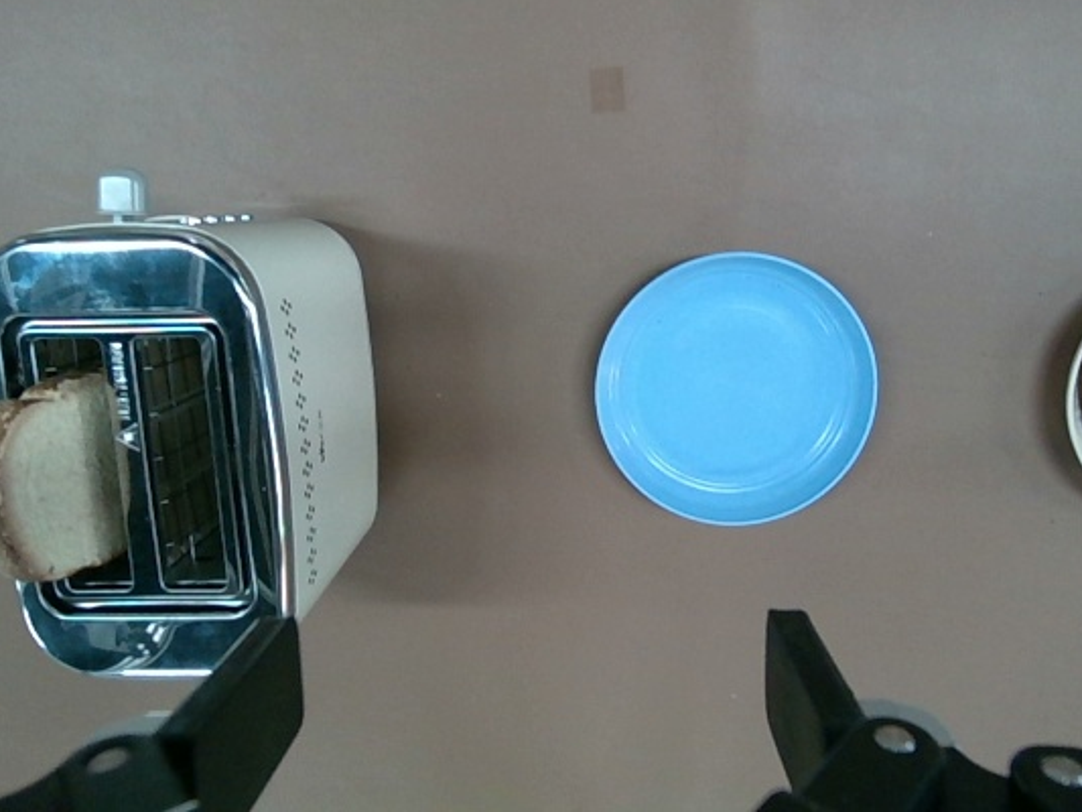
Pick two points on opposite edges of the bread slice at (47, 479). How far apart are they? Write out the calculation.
Physical size ≈ 9.8 cm
Edges: (28, 387), (67, 576)
Apparent size = √((67 - 28)² + (576 - 387)²) = 193 px
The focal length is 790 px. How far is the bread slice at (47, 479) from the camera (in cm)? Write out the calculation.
Distance = focal length × physical size / apparent size = 790 × 9.8 / 193 = 40.1 cm
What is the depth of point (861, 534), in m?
0.593
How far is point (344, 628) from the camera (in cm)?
61.8
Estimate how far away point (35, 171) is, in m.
0.562
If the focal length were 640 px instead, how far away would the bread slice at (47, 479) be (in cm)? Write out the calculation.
Distance = focal length × physical size / apparent size = 640 × 9.8 / 193 = 32.5 cm
